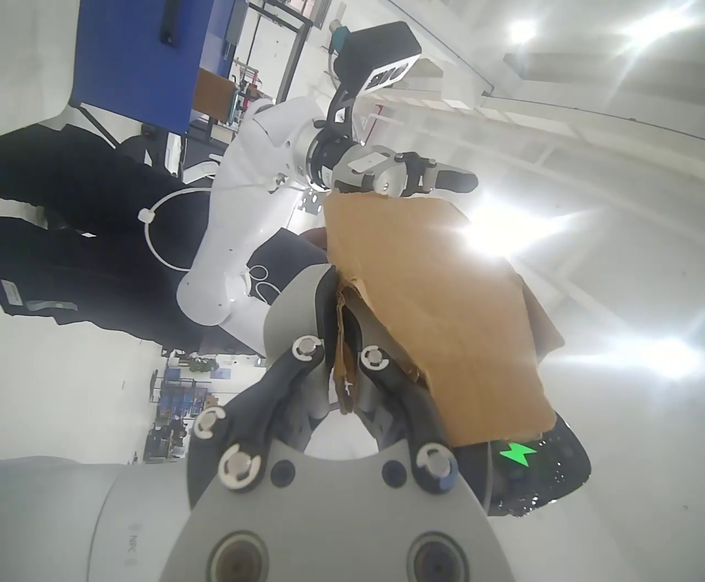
Operator: I'd like the distance from the camera to point (76, 86). (in feet) A rough figure will do. Spell it out.
Robot: One foot.
Operator: How much farther away does point (563, 509) sit than point (221, 439) (feet)? A rough figure will do. Spell it out.
Robot: Nine feet.
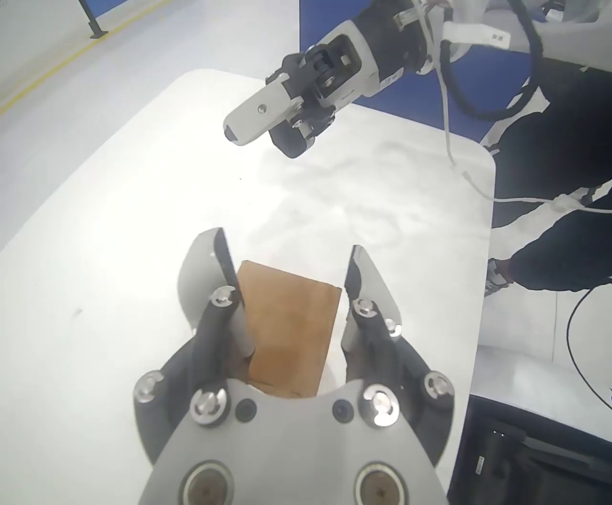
Operator: I'd like the distance from the camera to point (536, 279). (in feet) A rough figure will do. Spell it out.
Robot: Two feet.
